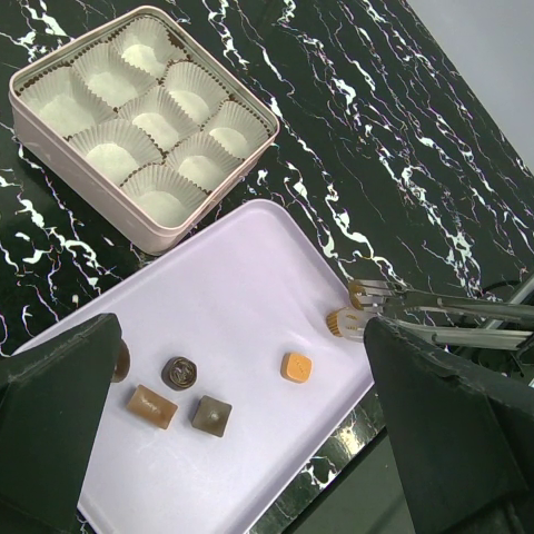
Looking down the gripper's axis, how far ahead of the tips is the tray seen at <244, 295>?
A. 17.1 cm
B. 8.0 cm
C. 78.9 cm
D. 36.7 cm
A.
